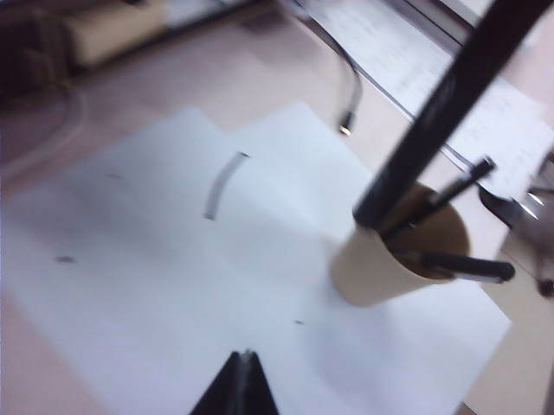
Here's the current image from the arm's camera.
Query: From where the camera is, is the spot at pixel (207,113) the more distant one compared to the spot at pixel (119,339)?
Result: Yes.
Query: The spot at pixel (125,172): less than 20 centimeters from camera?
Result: No.
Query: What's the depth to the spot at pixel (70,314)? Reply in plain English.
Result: 25.4 centimeters, roughly.
